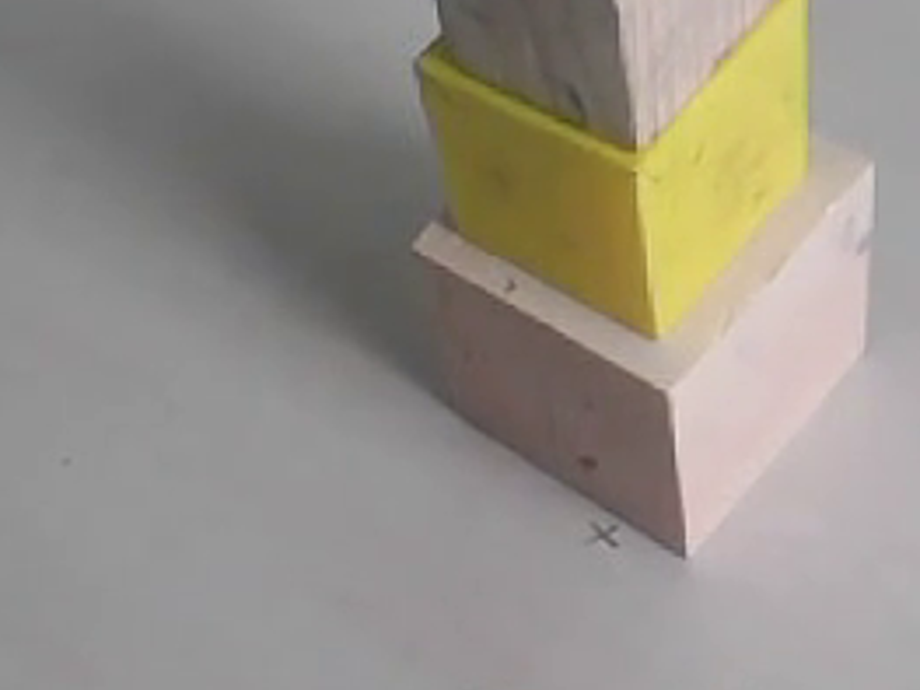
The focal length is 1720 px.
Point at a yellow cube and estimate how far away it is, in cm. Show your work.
Pixel: (627, 229)
Edge pixels: (449, 207), (807, 142)
Apparent span = sqrt((807 - 449)^2 + (207 - 142)^2) = 364 px
Real span ≈ 8.3 cm
Distance from the camera = focal length * real span / apparent span = 1720 * 8.3 / 364 = 39.2 cm
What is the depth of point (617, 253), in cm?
37.7
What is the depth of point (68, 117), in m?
0.586
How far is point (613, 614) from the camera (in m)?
0.447
